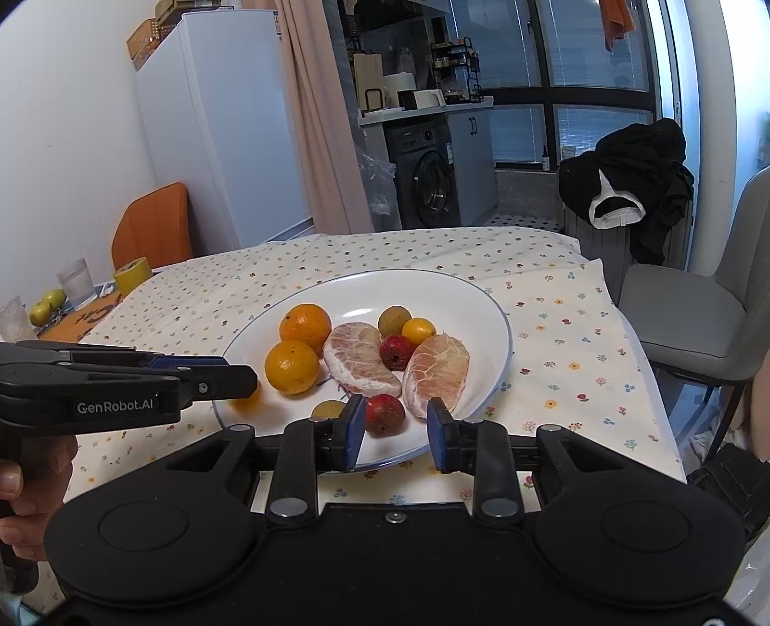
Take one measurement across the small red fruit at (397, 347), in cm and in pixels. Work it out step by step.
Real span ≈ 2.4 cm
Edge pixels: (387, 367), (403, 336)
Apparent span = √((403 − 387)² + (367 − 336)²) = 35 px
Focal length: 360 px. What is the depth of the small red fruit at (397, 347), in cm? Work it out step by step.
Distance from the camera = focal length × real span / apparent span = 360 × 2.4 / 35 = 24.7 cm
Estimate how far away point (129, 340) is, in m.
0.386
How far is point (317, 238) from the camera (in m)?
0.564
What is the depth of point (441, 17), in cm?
206.6
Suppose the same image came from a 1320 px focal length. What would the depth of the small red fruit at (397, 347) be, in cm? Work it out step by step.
Distance from the camera = focal length × real span / apparent span = 1320 × 2.4 / 35 = 90.5 cm
